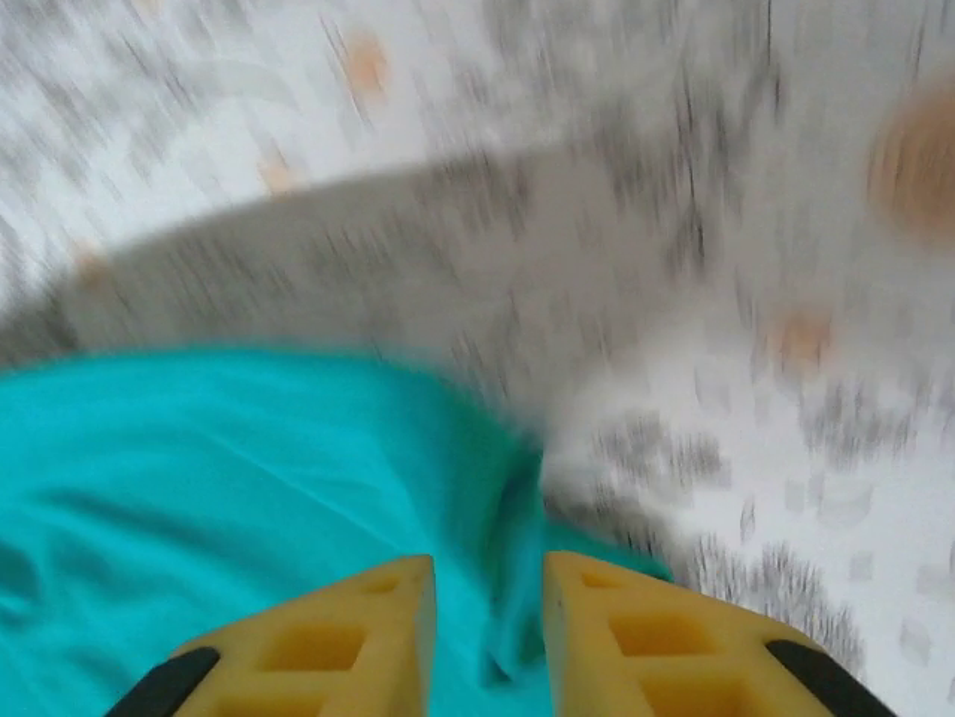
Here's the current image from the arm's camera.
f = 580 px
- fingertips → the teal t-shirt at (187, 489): 12.9 centimeters.
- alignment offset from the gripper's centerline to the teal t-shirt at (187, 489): 9.3 centimeters left, 4.2 centimeters down.
